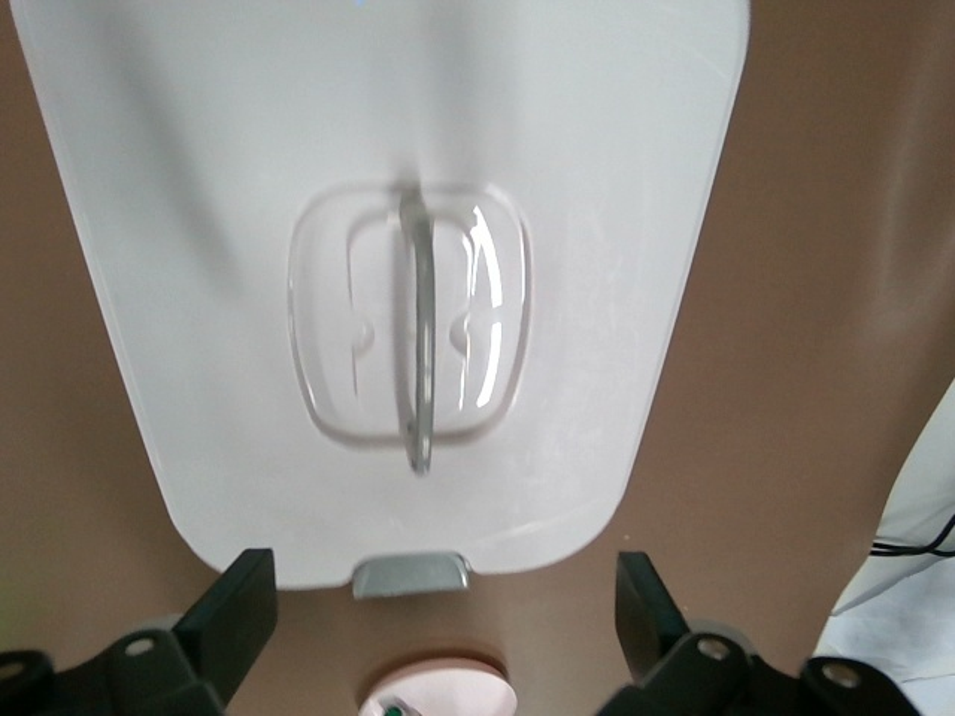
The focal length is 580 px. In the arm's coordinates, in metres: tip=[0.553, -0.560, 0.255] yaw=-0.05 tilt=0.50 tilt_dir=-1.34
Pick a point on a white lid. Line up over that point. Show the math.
White lid: pixel (196, 224)
Where the gripper would land: (422, 393)
Error right in the picture ~ -0.074 m
Error up in the picture ~ 0.074 m
Picture right, in the arm's axes = (cos(yaw), sin(yaw)) = (cos(-0.05), sin(-0.05)) = (0.999, -0.050)
Picture up, in the arm's axes = (-sin(yaw), cos(yaw)) = (0.050, 0.999)
Move = error right * picture right + error up * picture up = -0.074 * (0.999, -0.050) + 0.074 * (0.050, 0.999) = (-0.070, 0.078) m
Goal = tip + move = (0.553, -0.560) + (-0.070, 0.078) = (0.483, -0.482) m
Distance to move = sqrt((-0.070)**2 + 0.078**2) = 0.105 m
Lined up before the move (within 0.02 m)? 0.105 >= 0.02, so no
